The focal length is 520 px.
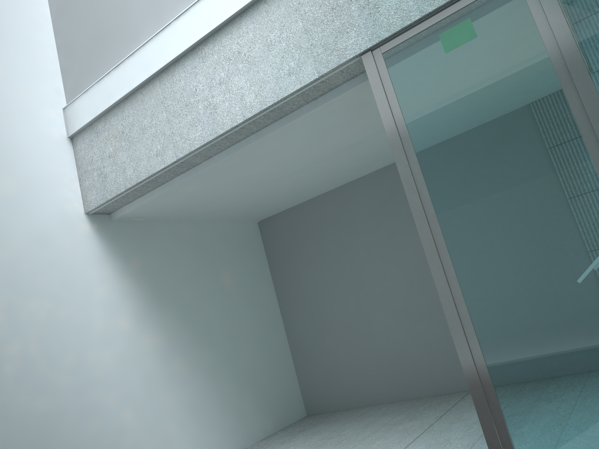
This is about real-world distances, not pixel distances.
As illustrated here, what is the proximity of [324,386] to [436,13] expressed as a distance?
3.70m

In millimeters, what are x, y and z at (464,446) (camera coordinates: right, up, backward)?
(891, -1297, -2796)

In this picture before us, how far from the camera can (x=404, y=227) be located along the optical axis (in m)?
4.56

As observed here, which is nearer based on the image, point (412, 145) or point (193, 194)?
point (412, 145)

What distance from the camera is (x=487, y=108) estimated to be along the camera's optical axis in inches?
88.5

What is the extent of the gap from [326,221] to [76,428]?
2.72m

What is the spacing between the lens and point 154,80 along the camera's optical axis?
3461 millimetres

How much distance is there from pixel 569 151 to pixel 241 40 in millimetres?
1874

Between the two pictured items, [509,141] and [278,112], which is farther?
[278,112]

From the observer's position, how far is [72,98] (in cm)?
403

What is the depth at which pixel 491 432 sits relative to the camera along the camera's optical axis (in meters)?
2.18

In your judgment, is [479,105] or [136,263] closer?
[479,105]

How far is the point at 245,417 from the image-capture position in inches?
175

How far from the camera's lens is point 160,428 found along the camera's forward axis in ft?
12.3

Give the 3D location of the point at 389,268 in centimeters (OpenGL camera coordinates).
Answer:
(81, -55, -463)

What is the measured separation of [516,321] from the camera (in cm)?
215

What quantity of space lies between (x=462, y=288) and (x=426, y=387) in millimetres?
2446

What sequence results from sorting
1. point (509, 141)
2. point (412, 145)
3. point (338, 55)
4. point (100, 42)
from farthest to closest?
1. point (100, 42)
2. point (338, 55)
3. point (412, 145)
4. point (509, 141)

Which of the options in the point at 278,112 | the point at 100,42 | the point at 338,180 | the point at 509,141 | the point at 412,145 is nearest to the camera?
the point at 509,141

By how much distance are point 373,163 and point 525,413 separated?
8.80 ft

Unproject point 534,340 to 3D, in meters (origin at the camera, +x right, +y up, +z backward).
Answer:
(0.96, -0.55, -2.11)

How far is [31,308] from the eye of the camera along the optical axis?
3.32 m

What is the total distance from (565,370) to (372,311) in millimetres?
2706
